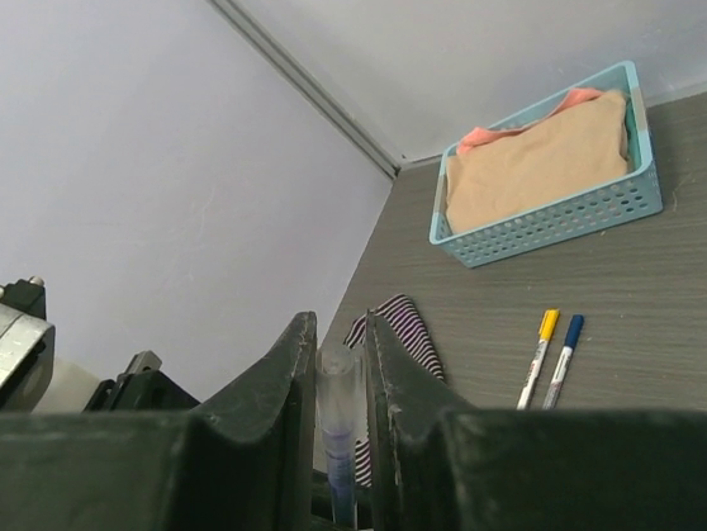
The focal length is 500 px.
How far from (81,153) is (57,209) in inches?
3.56

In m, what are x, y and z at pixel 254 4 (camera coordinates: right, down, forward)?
(-0.175, -0.459, 0.864)

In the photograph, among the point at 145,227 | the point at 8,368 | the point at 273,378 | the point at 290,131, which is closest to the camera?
the point at 273,378

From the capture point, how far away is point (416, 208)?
93.9 centimetres

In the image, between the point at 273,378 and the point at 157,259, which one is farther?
the point at 157,259

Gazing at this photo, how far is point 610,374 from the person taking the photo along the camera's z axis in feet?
1.73

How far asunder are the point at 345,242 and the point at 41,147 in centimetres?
55.5

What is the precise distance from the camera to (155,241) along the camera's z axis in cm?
78.5

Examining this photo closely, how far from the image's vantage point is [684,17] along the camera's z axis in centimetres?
60.4

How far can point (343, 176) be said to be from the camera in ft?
3.38

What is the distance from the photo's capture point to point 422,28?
0.77m

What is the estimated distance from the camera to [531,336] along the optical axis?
2.023ft

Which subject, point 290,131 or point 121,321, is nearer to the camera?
point 121,321

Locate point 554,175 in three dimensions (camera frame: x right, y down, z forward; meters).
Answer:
(0.257, -0.115, 0.639)

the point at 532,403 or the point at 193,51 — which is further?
the point at 193,51

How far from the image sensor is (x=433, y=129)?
959mm

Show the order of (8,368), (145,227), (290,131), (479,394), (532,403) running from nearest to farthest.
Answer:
(8,368) → (532,403) → (479,394) → (145,227) → (290,131)

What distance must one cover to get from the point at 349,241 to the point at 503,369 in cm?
49.3

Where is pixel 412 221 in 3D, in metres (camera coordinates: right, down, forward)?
(0.109, -0.082, 0.928)

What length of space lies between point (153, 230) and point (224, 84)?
0.29m

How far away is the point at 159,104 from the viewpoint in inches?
31.29

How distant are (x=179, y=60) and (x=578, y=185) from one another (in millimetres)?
650

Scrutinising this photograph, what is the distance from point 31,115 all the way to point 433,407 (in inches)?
31.33
